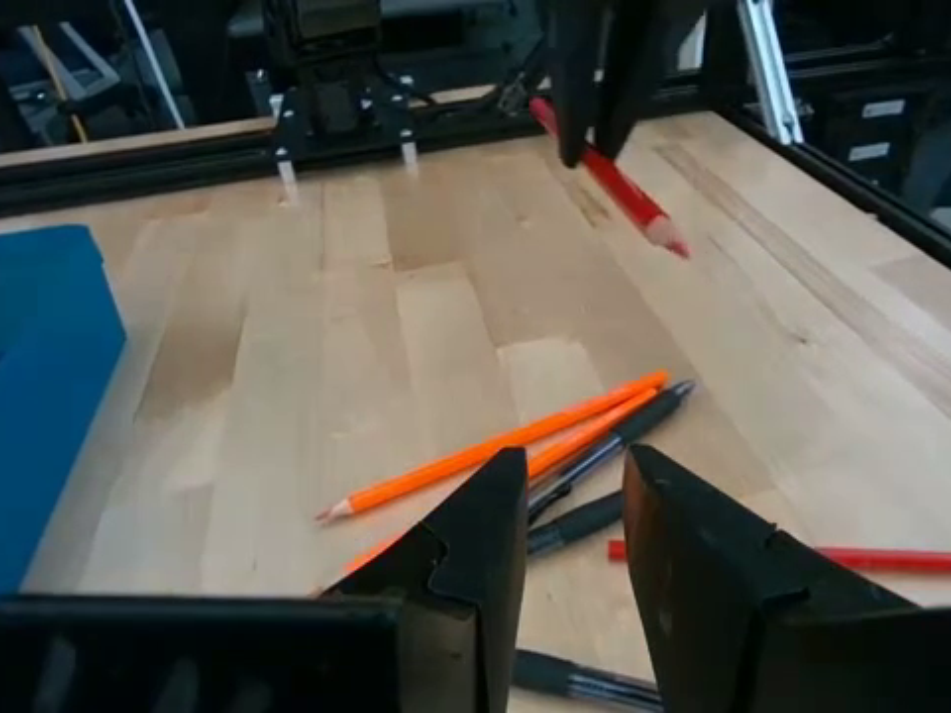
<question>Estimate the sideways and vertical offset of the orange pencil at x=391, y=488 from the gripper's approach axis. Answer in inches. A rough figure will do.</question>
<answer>left by 3; down by 3</answer>
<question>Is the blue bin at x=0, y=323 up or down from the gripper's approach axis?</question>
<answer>down</answer>
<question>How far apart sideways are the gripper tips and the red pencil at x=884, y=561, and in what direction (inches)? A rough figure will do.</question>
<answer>right by 5</answer>
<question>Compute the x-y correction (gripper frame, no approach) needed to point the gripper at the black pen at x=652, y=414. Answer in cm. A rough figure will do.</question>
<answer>right by 5; down by 7</answer>
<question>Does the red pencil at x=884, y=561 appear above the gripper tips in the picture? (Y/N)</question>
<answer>N</answer>
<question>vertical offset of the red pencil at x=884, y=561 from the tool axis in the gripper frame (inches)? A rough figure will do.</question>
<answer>down by 4</answer>
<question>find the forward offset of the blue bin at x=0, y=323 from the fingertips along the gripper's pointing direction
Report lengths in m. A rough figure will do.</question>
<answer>0.26</answer>
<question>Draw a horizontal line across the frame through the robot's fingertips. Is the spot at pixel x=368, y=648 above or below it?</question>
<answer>below</answer>
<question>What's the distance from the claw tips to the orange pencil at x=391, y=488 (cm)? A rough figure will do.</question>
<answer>18</answer>
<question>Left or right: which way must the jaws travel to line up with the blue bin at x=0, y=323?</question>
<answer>left</answer>
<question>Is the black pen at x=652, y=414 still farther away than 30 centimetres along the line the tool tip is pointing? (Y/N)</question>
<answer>N</answer>
